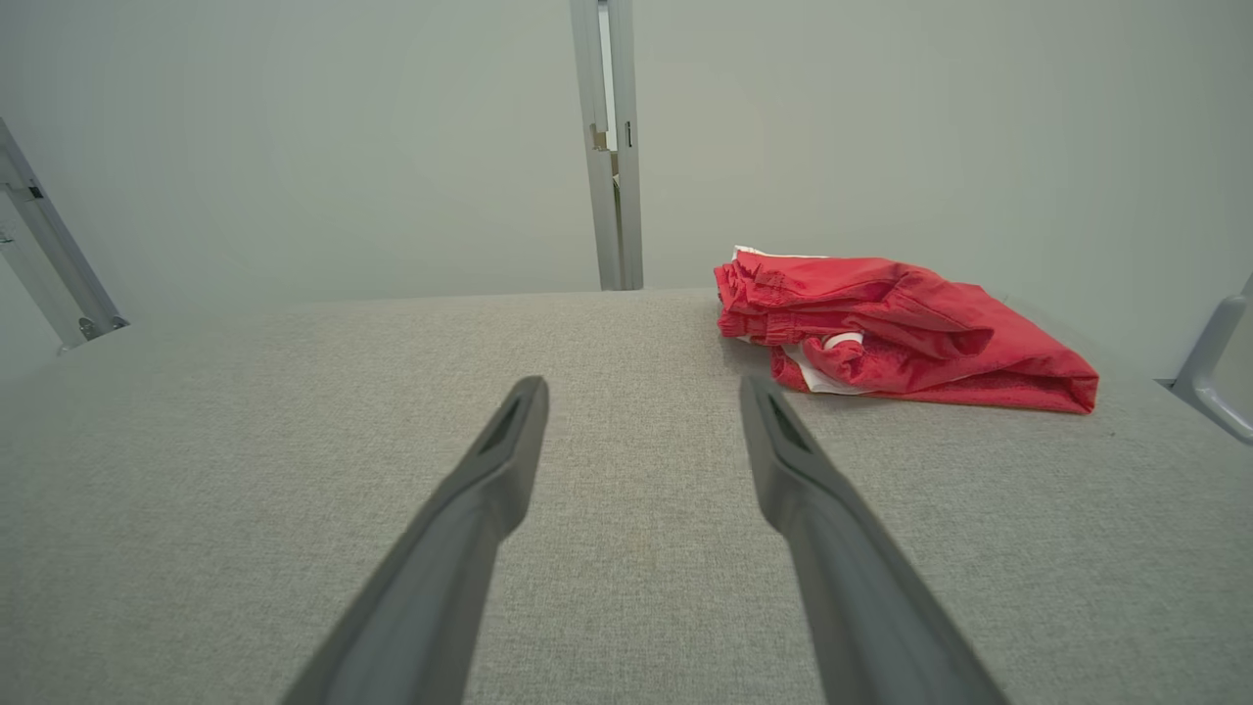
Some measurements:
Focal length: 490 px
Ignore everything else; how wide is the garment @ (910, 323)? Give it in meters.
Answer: 0.087 m, roughly.
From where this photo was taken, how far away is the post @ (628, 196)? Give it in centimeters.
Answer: 75.9 cm, roughly.
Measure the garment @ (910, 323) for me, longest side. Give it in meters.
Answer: 0.218 m, roughly.
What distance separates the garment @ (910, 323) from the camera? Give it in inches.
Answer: Looks like 11.6 in.
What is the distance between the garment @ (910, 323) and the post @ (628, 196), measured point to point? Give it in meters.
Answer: Around 0.543 m.
